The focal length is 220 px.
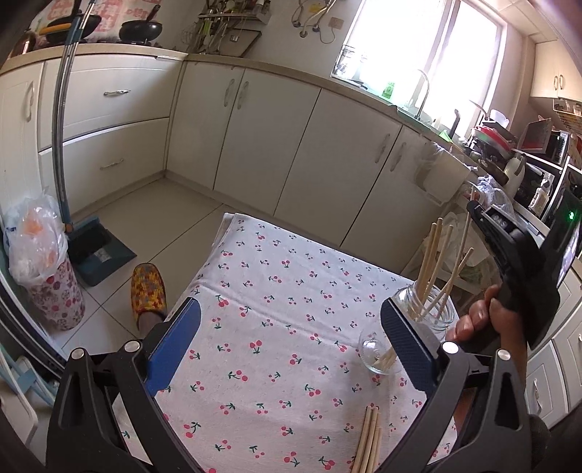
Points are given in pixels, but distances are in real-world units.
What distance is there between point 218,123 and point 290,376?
1.102 m

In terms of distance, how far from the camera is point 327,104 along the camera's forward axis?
81.5 centimetres

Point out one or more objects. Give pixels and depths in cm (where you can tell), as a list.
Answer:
- bagged bin (40, 262)
- cherry-print cloth (283, 327): 25.7 cm
- yellow slipper (149, 290): 50.2 cm
- clear glass jar (447, 313)

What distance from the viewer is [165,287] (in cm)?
69.3

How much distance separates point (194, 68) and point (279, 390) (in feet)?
4.269

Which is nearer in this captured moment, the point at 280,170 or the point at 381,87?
the point at 280,170

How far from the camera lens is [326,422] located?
0.169m

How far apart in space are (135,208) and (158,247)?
1.044 ft

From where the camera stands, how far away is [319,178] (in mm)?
991

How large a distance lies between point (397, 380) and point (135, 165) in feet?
4.307

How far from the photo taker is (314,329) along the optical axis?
0.270 meters

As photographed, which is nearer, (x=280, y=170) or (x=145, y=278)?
(x=145, y=278)

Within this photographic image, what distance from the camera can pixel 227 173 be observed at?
1.102 metres

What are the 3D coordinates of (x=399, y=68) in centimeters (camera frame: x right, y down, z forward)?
(75.0, -113.8, 106.4)

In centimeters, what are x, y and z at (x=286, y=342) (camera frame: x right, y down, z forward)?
(-0.4, 12.4, 24.1)

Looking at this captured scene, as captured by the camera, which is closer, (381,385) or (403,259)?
(381,385)

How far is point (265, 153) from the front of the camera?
0.998 metres

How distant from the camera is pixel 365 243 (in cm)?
107.9
